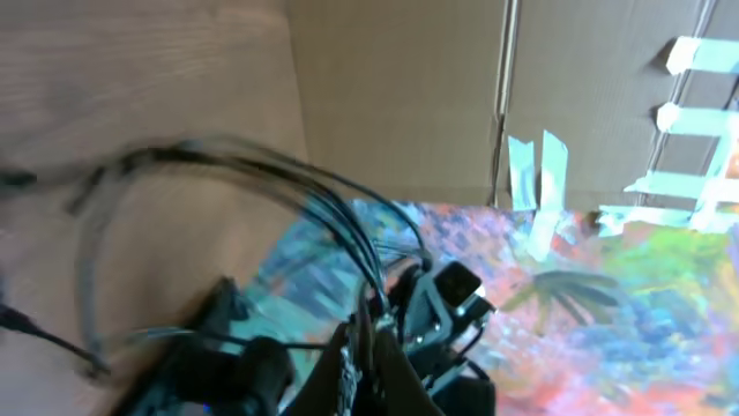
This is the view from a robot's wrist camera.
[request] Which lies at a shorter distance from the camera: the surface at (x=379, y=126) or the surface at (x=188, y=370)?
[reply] the surface at (x=188, y=370)
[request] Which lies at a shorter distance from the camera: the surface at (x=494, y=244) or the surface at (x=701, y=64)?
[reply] the surface at (x=701, y=64)
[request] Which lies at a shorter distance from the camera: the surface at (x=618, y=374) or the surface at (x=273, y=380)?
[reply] the surface at (x=273, y=380)
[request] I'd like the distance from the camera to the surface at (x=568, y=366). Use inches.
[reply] 43.8 inches
